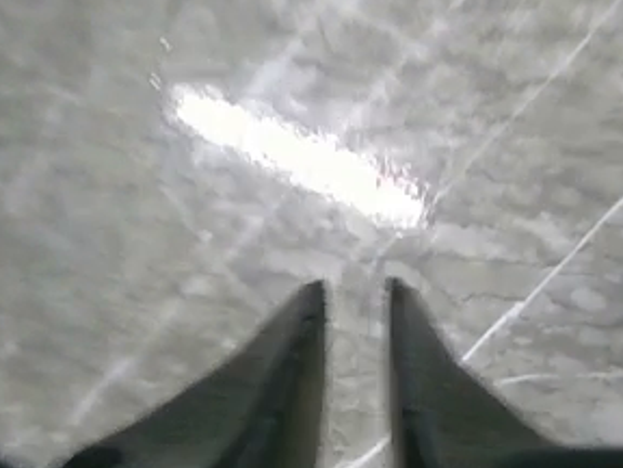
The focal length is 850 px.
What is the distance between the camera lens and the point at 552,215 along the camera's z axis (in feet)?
0.79

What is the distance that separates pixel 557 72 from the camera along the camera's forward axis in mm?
232

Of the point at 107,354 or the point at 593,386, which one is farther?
the point at 107,354

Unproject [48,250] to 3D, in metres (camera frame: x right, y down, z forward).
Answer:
(-0.093, 0.005, 0.311)

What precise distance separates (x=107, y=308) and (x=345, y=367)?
89mm

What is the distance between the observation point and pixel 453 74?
24.3 centimetres

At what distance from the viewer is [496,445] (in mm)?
80

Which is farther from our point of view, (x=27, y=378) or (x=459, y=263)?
(x=27, y=378)

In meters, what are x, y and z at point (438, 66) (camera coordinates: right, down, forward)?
(0.037, -0.049, 0.244)

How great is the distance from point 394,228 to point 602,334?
2.73 inches

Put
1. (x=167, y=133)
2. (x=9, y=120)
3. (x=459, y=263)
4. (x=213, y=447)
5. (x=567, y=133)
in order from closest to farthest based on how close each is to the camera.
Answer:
(x=213, y=447)
(x=567, y=133)
(x=459, y=263)
(x=167, y=133)
(x=9, y=120)

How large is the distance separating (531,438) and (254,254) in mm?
202

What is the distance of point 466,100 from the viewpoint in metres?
0.24

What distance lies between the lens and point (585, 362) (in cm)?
24.9

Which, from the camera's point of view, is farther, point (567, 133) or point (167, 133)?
point (167, 133)

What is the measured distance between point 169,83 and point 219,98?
0.02 meters

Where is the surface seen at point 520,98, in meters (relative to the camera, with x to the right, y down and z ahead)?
(0.060, -0.039, 0.237)

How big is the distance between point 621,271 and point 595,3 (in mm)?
76

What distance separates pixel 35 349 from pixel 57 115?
0.09 m

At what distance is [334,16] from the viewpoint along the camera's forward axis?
251mm

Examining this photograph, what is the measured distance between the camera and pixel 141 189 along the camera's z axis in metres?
0.29

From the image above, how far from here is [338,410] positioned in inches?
11.19

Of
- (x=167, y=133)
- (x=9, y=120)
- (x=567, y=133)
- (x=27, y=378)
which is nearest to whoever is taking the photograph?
(x=567, y=133)
